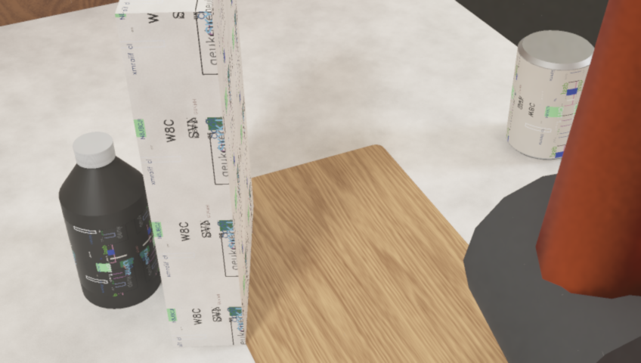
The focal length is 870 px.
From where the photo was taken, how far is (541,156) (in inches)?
34.24

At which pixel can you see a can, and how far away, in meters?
[546,91], 0.825 meters

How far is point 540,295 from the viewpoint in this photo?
0.434 meters

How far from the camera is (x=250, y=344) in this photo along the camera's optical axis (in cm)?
68.7

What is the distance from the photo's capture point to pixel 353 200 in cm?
82.9

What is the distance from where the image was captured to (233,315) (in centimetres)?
66.6

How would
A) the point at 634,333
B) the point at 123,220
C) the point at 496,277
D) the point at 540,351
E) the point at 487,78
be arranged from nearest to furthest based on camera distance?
the point at 634,333 → the point at 540,351 → the point at 496,277 → the point at 123,220 → the point at 487,78

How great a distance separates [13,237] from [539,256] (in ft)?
1.727

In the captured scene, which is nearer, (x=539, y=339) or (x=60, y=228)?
(x=539, y=339)

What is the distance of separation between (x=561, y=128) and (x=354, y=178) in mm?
207

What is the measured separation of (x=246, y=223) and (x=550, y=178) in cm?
32.1

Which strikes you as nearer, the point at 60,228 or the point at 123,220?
the point at 123,220

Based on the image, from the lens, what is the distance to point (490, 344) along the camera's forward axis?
26.89 inches

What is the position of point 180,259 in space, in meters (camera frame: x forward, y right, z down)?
(0.629, -0.101, 0.056)

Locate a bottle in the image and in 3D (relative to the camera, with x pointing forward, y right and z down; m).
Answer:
(109,225), at (0.668, -0.162, 0.034)

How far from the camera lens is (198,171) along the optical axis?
582 mm

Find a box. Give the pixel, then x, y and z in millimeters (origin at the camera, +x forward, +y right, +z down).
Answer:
[193,159], at (576, -84, -15)

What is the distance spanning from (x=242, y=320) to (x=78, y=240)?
0.143m

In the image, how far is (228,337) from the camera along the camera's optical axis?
680mm

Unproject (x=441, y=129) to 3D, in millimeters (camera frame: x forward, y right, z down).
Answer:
(922, 127, -55)
